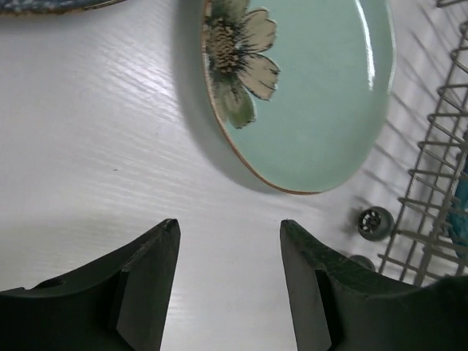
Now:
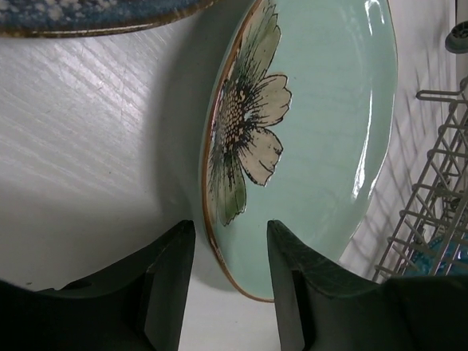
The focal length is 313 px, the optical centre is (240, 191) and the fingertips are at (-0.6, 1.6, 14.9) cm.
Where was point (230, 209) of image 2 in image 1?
[239, 117]
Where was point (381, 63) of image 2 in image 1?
out of view
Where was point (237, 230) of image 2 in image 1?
[252, 136]
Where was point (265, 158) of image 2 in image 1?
[263, 78]
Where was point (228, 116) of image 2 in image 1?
[220, 46]
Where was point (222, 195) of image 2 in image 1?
[229, 105]
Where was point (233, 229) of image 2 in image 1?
[246, 133]
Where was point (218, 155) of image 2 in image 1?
[217, 73]
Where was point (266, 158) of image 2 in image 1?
[265, 78]
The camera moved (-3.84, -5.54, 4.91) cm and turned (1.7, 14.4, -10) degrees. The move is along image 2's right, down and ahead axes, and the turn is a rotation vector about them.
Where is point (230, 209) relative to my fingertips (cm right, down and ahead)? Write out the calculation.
Same point in image 1: (239, 117)
Lens distortion: small
Corrected for the turn = (239, 117) rotated by (-1.7, -14.4, 10) degrees = (172, 119)
Disparity in y = 119 - 209 = -90 px
Pixels from centre = 119 - 191 = -72 px
Depth = (focal length · move down - pixels from centre · move ahead) / disparity = (313 · (-5.54) - (-72) · 4.91) / (-90) = (-1734.02 - (-353.52)) / (-90) = -1380.5 / (-90) = 15.3 cm
Right of the camera = (x - centre x) · depth / focal length = (230 - 240) · 15.3 / 313 = -0.5 cm
Down from the camera = (y - centre y) · depth / focal length = (209 - 191) · 15.3 / 313 = 0.9 cm
From the fingertips = (right, down, depth) - fingertips = (-0.5, 0.9, 15.3) - (-0.6, 1.6, 14.9) = (0.1, -0.7, 0.4) cm
Would closing now pinch that exact spot? maybe
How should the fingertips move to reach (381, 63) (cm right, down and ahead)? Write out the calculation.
Same point in image 1: out of view, so can't triangulate
Estimated depth ≈ 22.3 cm
Right of the camera = (x - centre x) · depth / focal length = (381 - 240) · 22.3 / 313 = 10.0 cm
Down from the camera = (y - centre y) · depth / focal length = (63 - 191) · 22.3 / 313 = -9.1 cm
From the fingertips = (right, down, depth) - fingertips = (10.0, -9.1, 22.3) - (-0.6, 1.6, 14.9) = (10.6, -10.7, 7.4) cm
Would closing now pinch that exact spot? no
